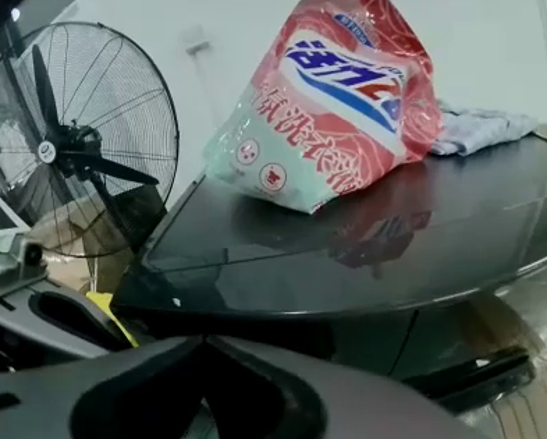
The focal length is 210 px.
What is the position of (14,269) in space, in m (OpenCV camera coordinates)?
(-0.188, 0.035, 0.076)

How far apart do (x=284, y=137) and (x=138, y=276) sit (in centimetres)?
17.2

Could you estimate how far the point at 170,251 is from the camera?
17.5 cm

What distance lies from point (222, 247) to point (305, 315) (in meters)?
0.090

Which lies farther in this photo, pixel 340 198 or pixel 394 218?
pixel 340 198

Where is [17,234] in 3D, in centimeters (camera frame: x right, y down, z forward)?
(-19.3, 0.8, 8.4)

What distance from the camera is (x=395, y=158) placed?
196 mm

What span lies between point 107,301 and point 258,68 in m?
0.757

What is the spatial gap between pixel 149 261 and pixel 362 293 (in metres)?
0.171

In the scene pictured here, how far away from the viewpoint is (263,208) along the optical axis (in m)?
0.211

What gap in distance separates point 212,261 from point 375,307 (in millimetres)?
111

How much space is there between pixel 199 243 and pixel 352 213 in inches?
5.12

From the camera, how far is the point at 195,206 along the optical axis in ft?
0.845

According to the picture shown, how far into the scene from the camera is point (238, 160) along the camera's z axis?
0.189 m

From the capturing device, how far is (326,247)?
0.466 ft

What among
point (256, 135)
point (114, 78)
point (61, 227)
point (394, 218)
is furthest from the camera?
point (61, 227)

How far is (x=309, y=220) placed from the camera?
0.570 feet

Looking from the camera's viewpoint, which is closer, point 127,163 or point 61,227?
point 127,163

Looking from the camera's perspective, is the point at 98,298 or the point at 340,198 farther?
the point at 98,298

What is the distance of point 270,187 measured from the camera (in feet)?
0.601

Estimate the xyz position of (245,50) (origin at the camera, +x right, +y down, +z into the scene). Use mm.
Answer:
(-59, -585, 632)

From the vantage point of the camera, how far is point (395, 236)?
0.448 ft

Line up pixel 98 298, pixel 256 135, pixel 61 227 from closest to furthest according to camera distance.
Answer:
pixel 256 135, pixel 98 298, pixel 61 227
